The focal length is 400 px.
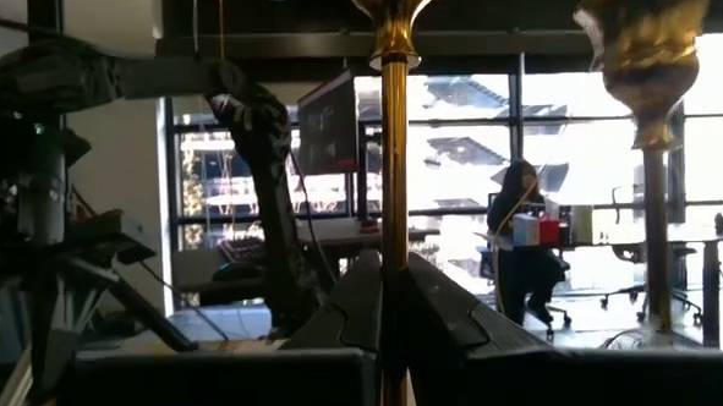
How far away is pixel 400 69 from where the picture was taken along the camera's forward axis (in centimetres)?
9.5

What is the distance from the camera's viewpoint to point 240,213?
329.3 centimetres

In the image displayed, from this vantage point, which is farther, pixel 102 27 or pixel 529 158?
pixel 529 158

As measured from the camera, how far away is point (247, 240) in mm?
1406

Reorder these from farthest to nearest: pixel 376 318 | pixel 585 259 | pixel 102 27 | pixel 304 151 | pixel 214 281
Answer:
pixel 585 259 > pixel 102 27 > pixel 304 151 > pixel 214 281 > pixel 376 318

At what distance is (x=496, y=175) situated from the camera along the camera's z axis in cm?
342.6

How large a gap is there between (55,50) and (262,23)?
3.143 m

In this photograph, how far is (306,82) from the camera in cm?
327.6

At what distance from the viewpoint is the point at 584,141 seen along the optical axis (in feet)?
11.162

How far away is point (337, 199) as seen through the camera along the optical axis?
305.2 centimetres

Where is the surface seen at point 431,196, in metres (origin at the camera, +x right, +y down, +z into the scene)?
(0.596, -0.059, 3.402)

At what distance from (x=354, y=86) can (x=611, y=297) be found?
133.90 inches

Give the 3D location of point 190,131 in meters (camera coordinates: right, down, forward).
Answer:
(-1.415, -0.592, 3.236)

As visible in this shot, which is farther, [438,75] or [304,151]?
[438,75]

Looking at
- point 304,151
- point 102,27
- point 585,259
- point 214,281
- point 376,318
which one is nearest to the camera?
point 376,318

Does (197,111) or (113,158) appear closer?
(113,158)

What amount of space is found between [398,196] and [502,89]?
11.951ft

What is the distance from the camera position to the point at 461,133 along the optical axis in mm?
3408

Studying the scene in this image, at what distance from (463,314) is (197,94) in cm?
46.1

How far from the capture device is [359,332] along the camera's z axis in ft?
0.207

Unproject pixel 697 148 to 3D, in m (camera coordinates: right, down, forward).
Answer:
(2.833, -0.459, 3.328)

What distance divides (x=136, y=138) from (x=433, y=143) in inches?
93.71

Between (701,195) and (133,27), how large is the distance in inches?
186.45
